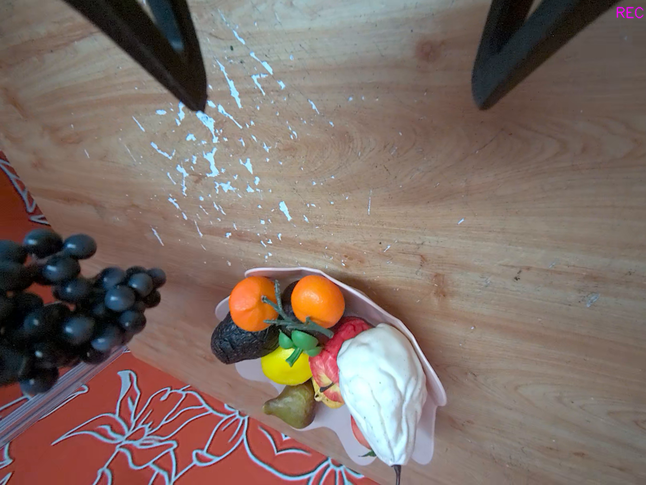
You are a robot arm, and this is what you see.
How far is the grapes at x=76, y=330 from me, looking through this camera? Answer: 8.6 inches
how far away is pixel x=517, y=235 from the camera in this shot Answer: 7.3 inches
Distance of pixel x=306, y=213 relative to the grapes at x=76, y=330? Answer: 7.8 inches
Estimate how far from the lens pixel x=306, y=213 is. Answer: 10.6 inches
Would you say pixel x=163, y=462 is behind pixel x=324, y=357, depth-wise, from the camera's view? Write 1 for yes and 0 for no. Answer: 1
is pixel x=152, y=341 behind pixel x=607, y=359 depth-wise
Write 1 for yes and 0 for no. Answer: 1
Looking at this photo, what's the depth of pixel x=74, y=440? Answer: 24.9 inches
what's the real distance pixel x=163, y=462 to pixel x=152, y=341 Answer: 9.2 inches
